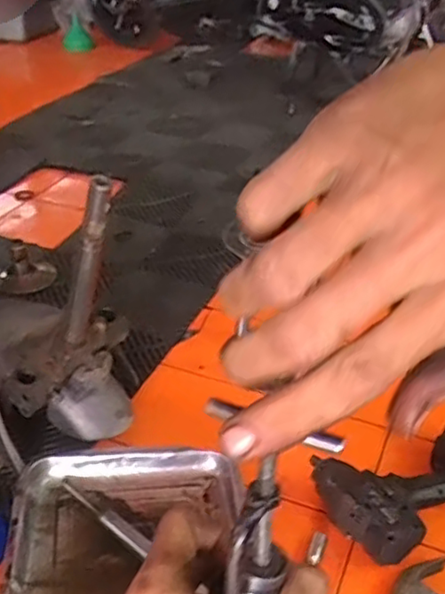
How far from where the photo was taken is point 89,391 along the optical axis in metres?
0.854

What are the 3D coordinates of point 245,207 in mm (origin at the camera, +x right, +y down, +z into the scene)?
(7, -27, 209)

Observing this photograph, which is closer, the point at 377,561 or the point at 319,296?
the point at 319,296

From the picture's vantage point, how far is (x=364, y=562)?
75.7cm

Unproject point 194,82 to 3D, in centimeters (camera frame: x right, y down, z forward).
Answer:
(-10.9, -79.8, 257.9)

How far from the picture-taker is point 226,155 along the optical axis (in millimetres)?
2076

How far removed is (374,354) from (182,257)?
1248mm

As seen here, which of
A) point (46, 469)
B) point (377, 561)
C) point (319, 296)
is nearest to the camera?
point (319, 296)

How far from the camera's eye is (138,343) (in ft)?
3.680

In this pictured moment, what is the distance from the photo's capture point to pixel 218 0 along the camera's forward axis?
2.419m

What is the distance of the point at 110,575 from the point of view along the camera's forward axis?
28.56 inches

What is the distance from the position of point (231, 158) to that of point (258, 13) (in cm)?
61.1

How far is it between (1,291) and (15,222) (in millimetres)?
321

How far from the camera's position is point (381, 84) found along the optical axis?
0.218 meters

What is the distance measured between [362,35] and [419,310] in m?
2.177

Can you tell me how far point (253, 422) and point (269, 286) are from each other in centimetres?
4.3

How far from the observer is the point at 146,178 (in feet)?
5.840

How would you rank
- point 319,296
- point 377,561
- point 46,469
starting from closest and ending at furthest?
point 319,296
point 377,561
point 46,469

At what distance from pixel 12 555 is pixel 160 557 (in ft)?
1.699

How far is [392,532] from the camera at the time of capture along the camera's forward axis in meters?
0.724

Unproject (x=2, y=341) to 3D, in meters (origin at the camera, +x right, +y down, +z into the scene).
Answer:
(-0.302, 0.061, 0.857)

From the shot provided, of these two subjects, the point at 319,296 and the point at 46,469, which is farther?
the point at 46,469

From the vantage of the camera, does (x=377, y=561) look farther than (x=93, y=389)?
No
